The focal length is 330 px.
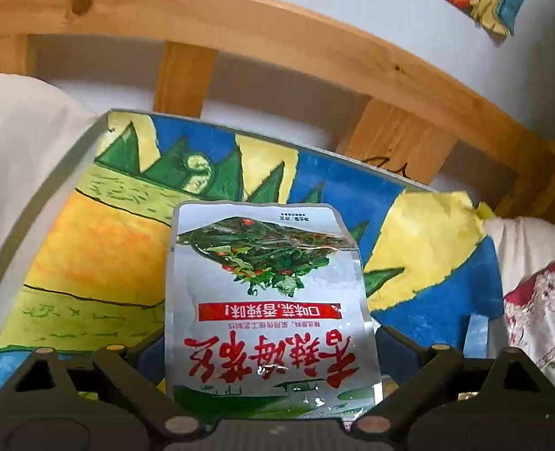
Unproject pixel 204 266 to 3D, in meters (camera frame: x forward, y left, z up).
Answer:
(0.134, 0.030, -0.017)

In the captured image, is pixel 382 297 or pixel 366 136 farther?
pixel 366 136

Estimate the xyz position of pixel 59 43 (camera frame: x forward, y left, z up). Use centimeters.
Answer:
(21.7, 19.9, 17.2)

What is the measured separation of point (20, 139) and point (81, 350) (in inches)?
6.96

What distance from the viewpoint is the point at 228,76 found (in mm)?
268

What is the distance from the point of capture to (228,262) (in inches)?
5.38

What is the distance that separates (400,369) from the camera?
4.22 inches

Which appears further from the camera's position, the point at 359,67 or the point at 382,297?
the point at 359,67

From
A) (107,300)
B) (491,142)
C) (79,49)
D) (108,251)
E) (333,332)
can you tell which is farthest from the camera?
(491,142)

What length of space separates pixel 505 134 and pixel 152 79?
37.9 centimetres

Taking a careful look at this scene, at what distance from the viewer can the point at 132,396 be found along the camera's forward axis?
65 millimetres

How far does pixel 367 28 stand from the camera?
0.960 ft

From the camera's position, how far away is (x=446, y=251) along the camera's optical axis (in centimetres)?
25.8

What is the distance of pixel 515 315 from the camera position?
0.756 ft

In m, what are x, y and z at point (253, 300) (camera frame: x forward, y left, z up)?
(0.128, 0.009, -0.030)

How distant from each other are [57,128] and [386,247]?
0.973 feet

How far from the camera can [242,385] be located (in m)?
0.113

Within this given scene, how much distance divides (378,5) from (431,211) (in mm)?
221

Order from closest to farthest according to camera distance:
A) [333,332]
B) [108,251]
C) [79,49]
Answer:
[333,332] < [108,251] < [79,49]

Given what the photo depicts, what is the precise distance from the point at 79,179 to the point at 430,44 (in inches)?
14.95

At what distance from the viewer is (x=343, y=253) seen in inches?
6.11

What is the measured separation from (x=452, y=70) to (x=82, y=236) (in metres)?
0.415
